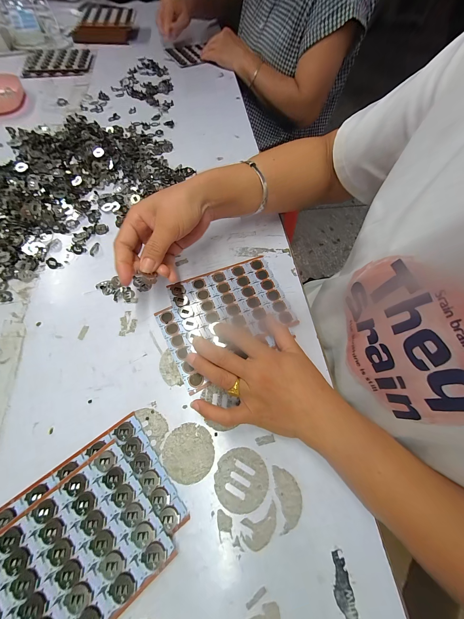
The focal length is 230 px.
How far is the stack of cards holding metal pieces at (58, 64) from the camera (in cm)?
59.4
